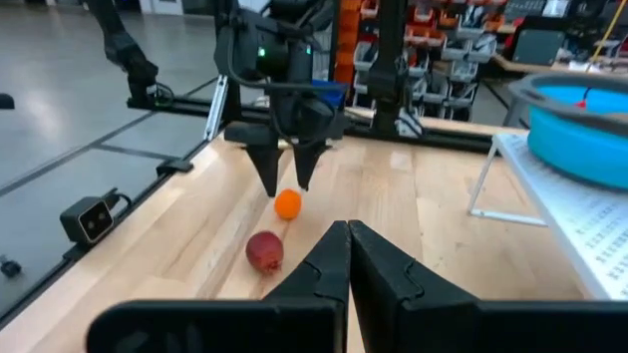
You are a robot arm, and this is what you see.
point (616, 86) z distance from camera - 40.2 cm
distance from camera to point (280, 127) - 40.7 cm
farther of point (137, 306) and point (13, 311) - Point (13, 311)
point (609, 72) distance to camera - 190.3 cm
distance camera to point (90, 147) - 233.8 cm
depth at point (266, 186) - 43.3 cm
